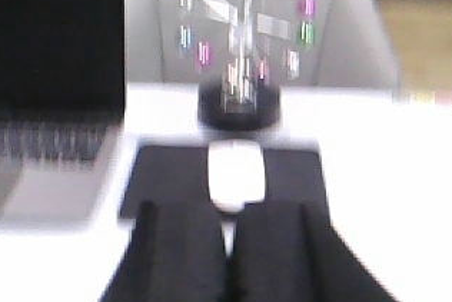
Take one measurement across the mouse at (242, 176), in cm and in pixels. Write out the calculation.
Actual size ≈ 5.8 cm
Opposite edges: (208, 176), (265, 176)
Apparent size = 265 - 208 = 57 px
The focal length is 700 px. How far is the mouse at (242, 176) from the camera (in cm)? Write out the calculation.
Depth = focal length · actual size / apparent size = 700 · 5.8 / 57 = 71.2 cm
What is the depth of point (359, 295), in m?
0.09
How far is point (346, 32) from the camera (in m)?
1.02
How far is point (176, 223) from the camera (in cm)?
10.7
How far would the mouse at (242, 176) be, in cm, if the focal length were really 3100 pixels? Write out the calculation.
Depth = focal length · actual size / apparent size = 3100 · 5.8 / 57 = 315.4 cm
